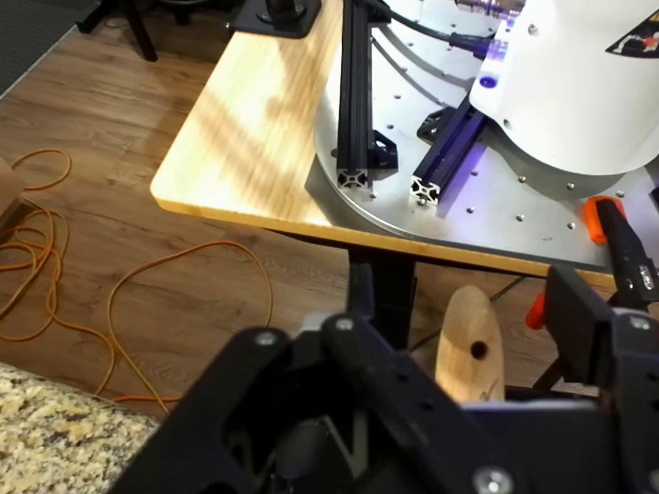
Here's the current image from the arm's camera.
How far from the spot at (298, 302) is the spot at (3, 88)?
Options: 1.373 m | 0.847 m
1.373 m
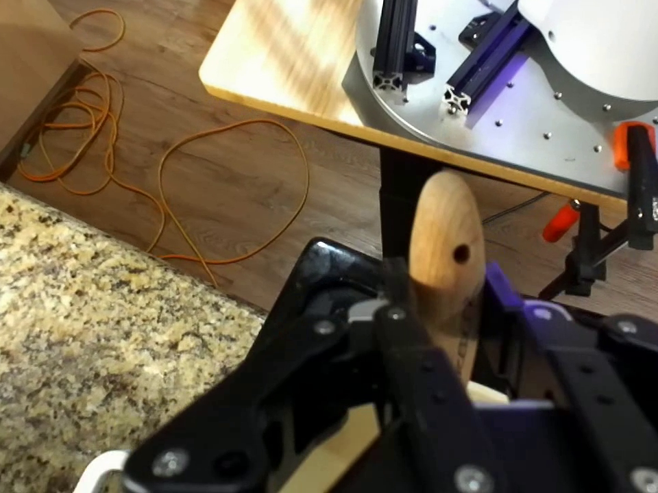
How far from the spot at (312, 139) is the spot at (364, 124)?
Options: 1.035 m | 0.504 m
1.035 m
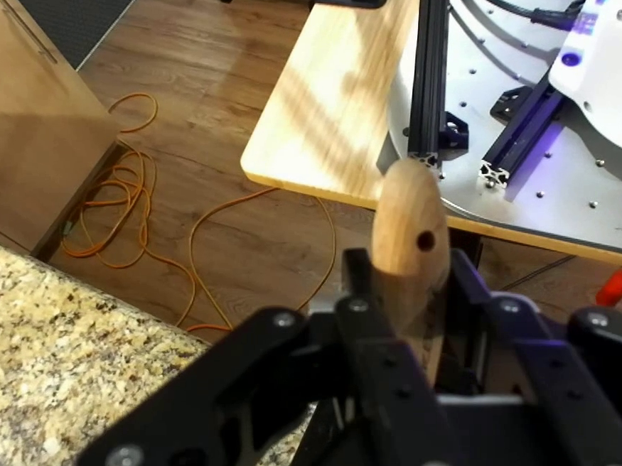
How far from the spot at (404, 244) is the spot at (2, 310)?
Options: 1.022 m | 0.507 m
0.507 m
